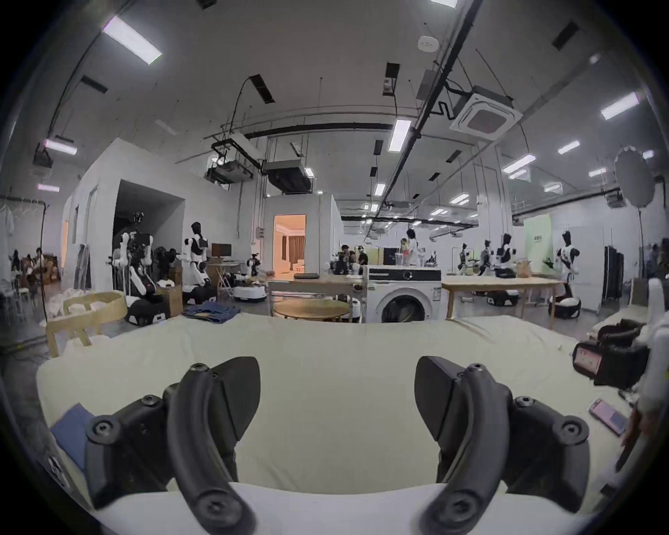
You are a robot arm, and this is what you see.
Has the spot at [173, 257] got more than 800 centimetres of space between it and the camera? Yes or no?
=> no
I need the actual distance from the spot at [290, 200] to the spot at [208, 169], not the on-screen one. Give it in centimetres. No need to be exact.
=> approximately 292 centimetres
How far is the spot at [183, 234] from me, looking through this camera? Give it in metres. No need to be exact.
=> approximately 3.79 metres
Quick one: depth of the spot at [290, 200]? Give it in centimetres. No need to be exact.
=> approximately 637 centimetres
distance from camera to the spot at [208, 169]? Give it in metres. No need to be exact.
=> approximately 4.68 metres
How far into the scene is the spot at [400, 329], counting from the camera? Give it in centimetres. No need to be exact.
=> approximately 89 centimetres
